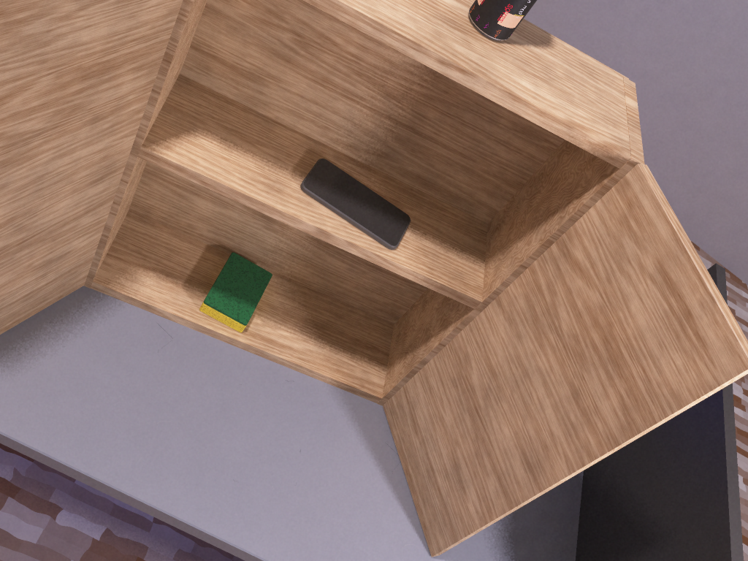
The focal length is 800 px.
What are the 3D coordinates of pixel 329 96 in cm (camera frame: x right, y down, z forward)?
(-5.8, -23.9, 103.7)

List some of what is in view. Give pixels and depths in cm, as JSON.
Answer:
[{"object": "phone", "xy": [356, 203], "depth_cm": 104.9}]

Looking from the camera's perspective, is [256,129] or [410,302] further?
[410,302]

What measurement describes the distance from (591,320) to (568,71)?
282 millimetres

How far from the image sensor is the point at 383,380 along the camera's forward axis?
129.8 cm

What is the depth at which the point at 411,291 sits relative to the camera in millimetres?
1302

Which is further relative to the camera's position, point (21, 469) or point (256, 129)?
point (21, 469)

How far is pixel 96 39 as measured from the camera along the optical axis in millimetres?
730

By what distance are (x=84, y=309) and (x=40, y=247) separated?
201mm

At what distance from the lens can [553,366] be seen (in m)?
0.965

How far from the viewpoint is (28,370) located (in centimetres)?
106.1

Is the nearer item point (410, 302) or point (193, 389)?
point (193, 389)

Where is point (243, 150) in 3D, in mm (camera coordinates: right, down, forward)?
(-166, -166, 1021)

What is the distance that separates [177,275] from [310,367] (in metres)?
0.250

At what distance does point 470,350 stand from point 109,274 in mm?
537

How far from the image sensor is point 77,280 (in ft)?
3.703

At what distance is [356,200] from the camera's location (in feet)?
3.452

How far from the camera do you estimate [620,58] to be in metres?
3.375
